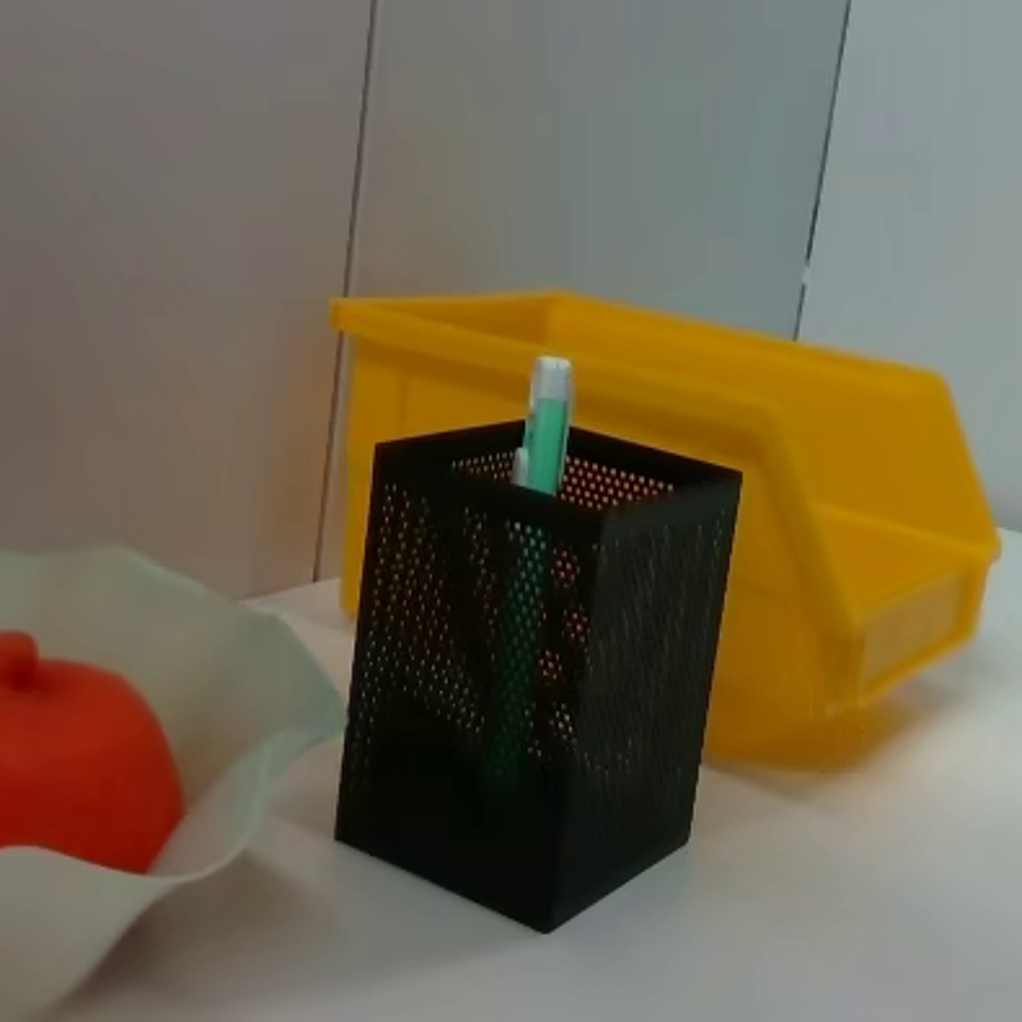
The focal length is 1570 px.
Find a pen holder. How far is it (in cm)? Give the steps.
Pixel: (536, 699)
Opposite edges: (493, 910), (564, 429)
Apparent span = √((564 − 493)² + (910 − 429)²) = 486 px
Physical span ≈ 13.1 cm
Distance from the camera = focal length × physical span ÷ apparent span = 1570 × 13.1 ÷ 486 = 42.3 cm
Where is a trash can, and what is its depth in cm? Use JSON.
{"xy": [767, 531], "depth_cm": 48.9}
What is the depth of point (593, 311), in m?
0.661
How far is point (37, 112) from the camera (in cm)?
48.0
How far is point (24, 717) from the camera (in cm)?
34.4
